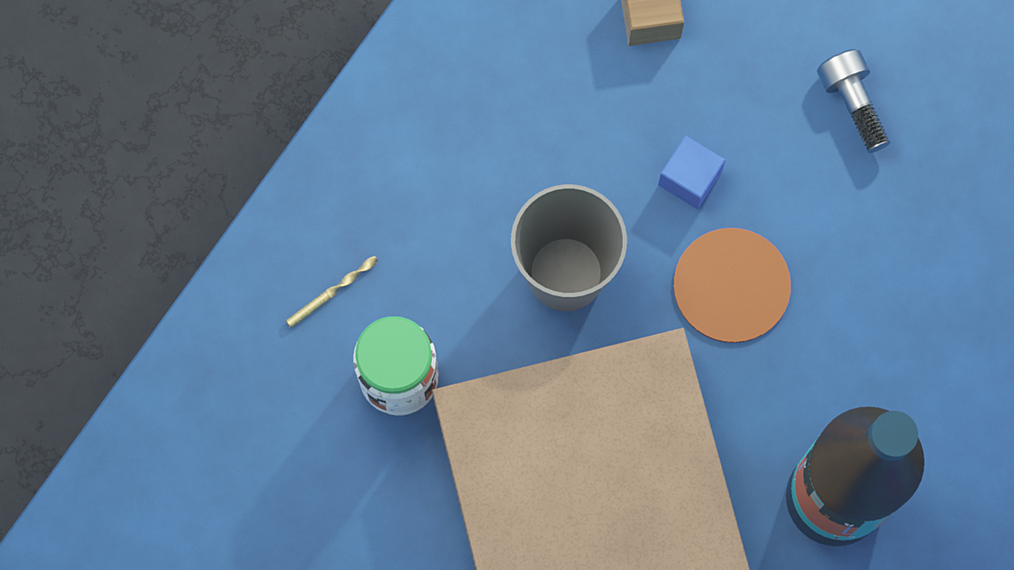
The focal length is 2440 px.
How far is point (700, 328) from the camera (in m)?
1.901
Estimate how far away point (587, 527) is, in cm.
180.7
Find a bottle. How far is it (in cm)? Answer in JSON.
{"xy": [855, 475], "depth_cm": 165.4}
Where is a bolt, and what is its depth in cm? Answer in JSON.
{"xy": [854, 95], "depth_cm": 191.7}
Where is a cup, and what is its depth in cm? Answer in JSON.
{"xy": [568, 245], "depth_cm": 191.6}
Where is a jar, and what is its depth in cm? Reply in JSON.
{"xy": [396, 366], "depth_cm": 179.9}
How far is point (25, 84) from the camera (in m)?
2.903
